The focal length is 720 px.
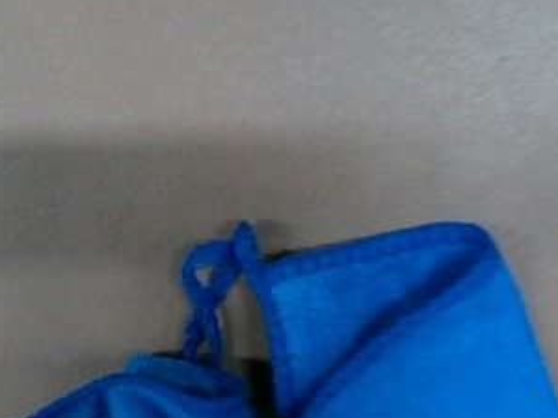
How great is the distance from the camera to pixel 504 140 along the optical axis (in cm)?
17.0

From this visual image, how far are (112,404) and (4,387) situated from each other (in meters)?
0.04

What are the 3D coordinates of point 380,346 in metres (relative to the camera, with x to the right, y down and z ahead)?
(0.023, 0.031, 0.160)

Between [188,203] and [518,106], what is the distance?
0.08 meters

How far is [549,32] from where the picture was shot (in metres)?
0.17

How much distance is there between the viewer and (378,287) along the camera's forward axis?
0.17 meters

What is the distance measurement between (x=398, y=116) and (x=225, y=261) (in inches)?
2.11

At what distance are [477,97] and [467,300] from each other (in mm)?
47

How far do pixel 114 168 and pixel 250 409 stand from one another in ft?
0.22

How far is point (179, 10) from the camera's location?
0.556 feet

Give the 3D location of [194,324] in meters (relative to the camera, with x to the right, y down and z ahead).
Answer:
(-0.021, 0.028, 0.176)

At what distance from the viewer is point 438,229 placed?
168mm

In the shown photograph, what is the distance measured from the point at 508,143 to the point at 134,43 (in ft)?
0.30

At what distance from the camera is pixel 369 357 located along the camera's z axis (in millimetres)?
160

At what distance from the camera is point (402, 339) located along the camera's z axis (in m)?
0.16

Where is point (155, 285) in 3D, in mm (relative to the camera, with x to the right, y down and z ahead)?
(-30, 19, 178)

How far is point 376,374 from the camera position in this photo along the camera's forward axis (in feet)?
0.53

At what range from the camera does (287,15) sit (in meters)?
0.17

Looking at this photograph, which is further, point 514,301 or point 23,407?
point 23,407
